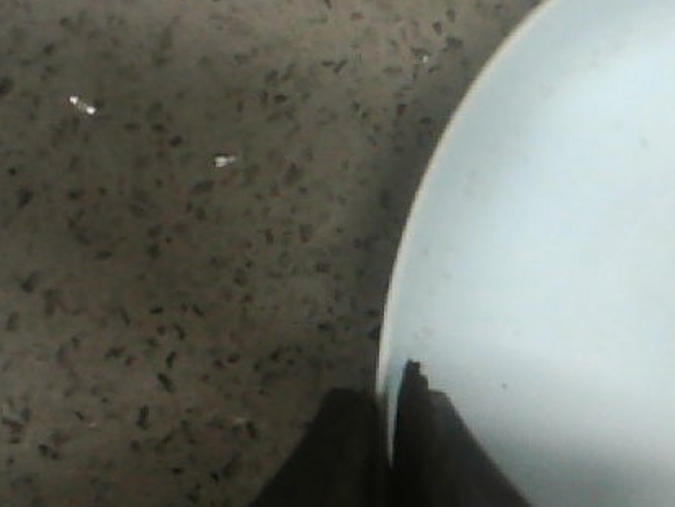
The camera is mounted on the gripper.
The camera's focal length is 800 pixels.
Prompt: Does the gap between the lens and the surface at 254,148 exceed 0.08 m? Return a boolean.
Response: true

